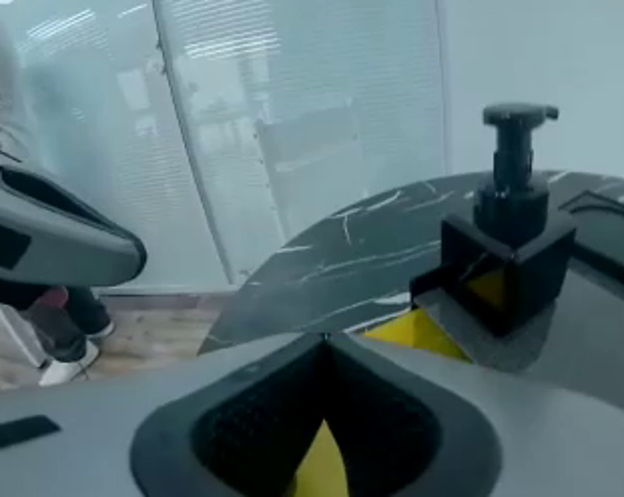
depth of the spot at (239, 59): 0.95m
the spot at (484, 243) depth (from camera): 0.17m
the spot at (165, 103) range from camera: 1.04m
deeper object, the spot at (121, 321) vs the spot at (398, 297): the spot at (121, 321)
sensor-to-spot at (586, 389) distance: 0.14m
estimated 3D distance, the spot at (586, 389) to the spot at (121, 321): 1.61m
